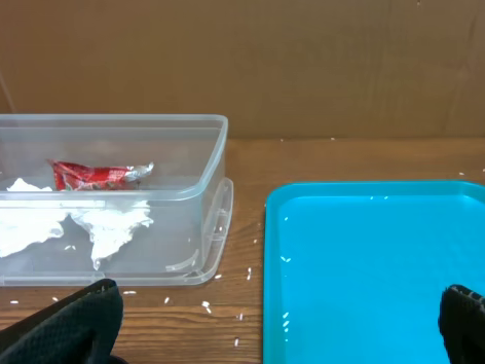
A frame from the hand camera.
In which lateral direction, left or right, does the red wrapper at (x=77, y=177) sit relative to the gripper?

Left

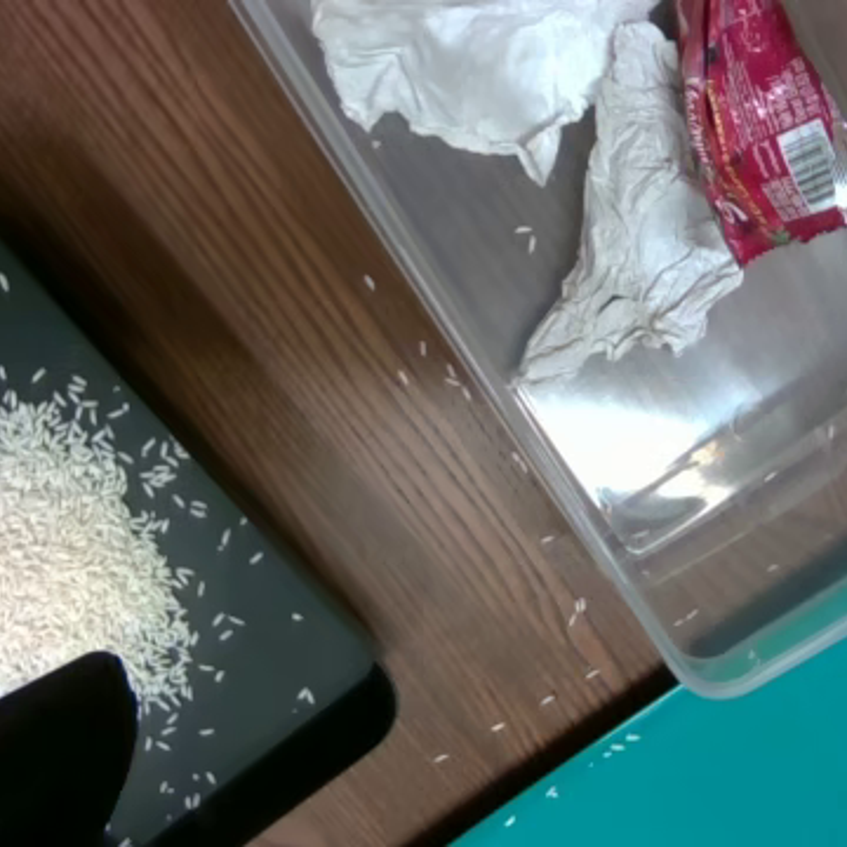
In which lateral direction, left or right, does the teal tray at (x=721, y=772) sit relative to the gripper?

Right

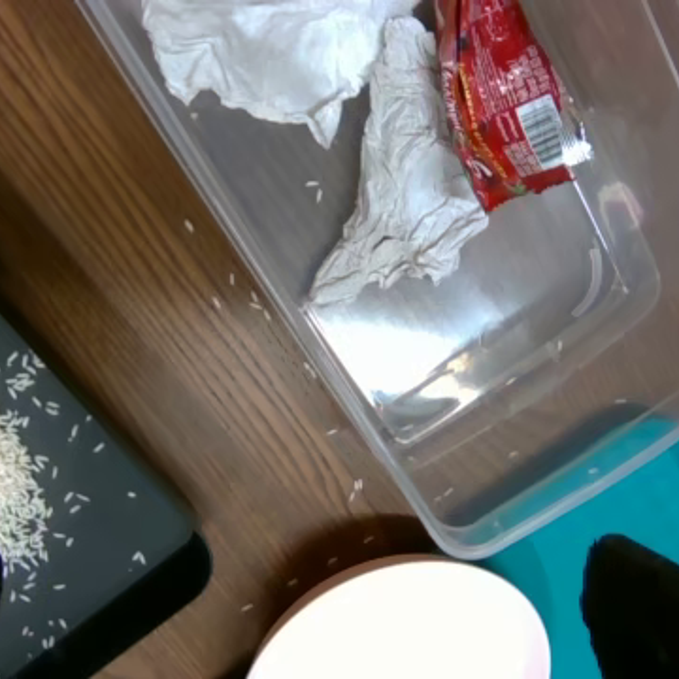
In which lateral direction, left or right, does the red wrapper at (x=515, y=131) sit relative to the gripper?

Right

